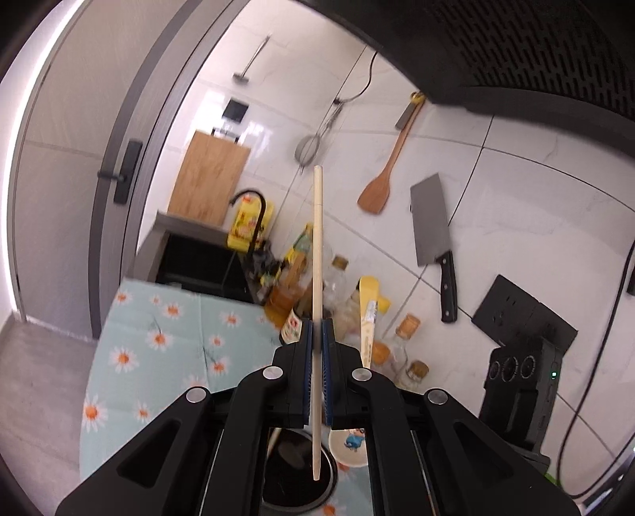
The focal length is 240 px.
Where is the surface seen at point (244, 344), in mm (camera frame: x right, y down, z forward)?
(-173, 183, 533)

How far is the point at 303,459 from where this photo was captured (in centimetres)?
21.0

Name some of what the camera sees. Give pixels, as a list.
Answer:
- black holder (296, 486)

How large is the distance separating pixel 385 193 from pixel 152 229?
2.817 ft

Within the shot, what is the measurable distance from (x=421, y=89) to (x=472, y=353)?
567 mm

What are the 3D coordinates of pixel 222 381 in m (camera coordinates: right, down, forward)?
(-0.183, 0.219, 0.404)

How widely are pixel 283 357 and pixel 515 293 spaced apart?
36.7cm

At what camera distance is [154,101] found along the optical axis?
25.70 inches

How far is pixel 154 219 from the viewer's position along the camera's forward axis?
88.1cm

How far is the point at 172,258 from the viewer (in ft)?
2.907

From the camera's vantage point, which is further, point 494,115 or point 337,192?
point 337,192

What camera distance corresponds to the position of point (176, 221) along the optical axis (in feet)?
2.950

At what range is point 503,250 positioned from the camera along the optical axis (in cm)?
31.8

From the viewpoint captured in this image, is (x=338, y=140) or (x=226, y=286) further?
(x=226, y=286)

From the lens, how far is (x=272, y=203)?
3.544 ft

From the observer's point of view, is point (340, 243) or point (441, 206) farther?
point (340, 243)

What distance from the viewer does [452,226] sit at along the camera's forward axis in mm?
411

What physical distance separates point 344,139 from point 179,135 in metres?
0.659
